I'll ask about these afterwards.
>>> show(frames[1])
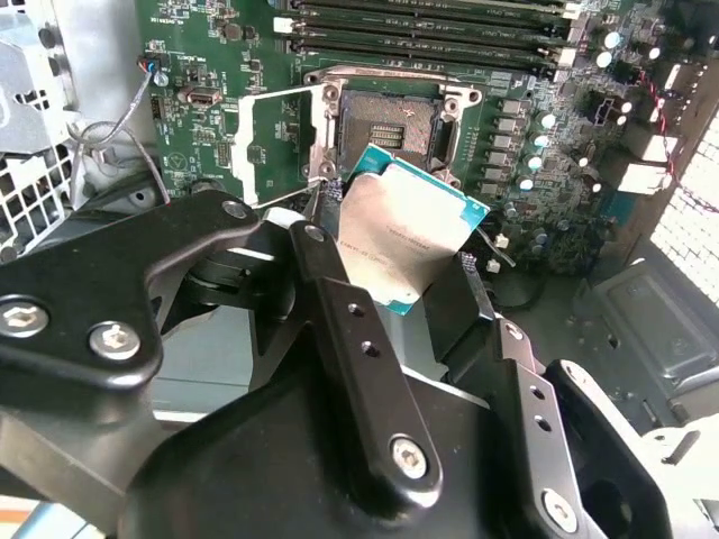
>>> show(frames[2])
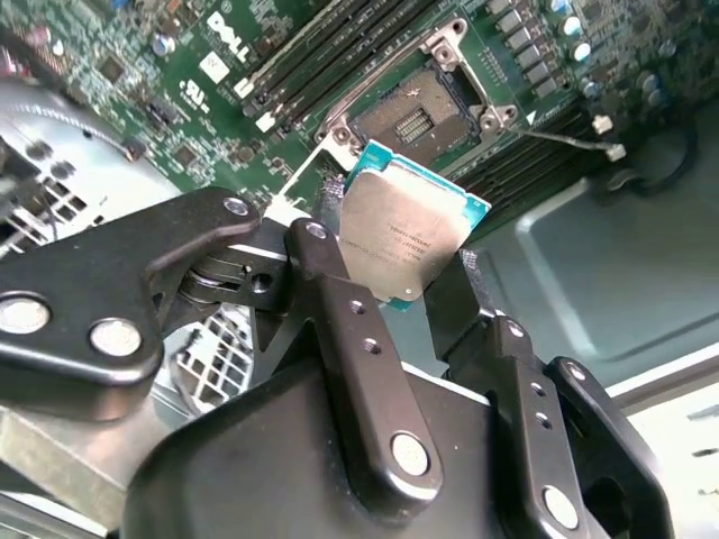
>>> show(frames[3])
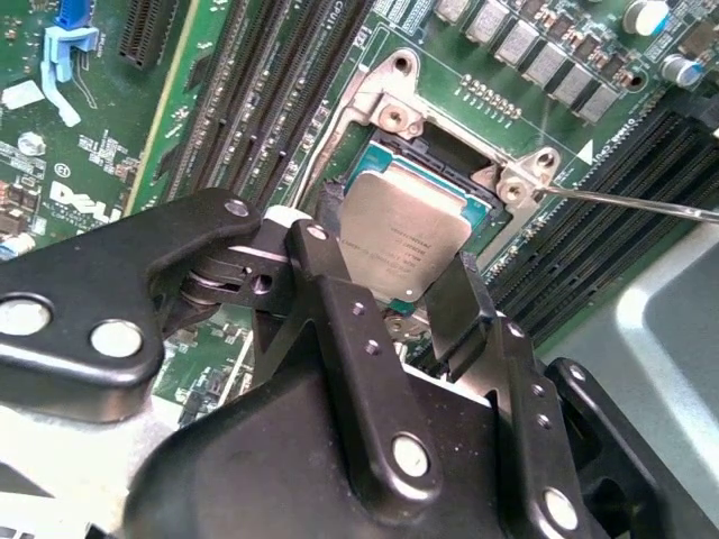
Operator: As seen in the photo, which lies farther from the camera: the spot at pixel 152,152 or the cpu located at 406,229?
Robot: cpu located at 406,229
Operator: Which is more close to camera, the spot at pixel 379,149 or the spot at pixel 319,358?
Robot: spot at pixel 319,358
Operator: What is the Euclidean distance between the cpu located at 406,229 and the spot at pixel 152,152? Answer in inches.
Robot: 3.1
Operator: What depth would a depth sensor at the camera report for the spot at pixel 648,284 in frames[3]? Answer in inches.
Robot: 6.7
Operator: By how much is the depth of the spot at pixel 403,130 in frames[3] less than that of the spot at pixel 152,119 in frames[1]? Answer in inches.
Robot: 5.8
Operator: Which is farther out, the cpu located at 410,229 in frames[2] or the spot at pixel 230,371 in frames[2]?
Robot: spot at pixel 230,371 in frames[2]
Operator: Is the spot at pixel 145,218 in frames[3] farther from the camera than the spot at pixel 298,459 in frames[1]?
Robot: Yes.
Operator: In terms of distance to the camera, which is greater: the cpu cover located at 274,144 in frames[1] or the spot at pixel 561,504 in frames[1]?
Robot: cpu cover located at 274,144 in frames[1]
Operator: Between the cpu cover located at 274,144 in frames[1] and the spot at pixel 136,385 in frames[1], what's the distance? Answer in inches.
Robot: 9.4
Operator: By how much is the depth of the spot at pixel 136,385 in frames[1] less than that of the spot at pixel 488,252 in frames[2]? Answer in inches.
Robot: 9.1
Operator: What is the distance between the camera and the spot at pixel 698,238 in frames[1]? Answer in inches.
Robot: 9.1
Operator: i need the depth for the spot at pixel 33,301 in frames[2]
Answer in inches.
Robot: 2.3
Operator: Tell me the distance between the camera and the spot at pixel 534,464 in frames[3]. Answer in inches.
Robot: 2.9
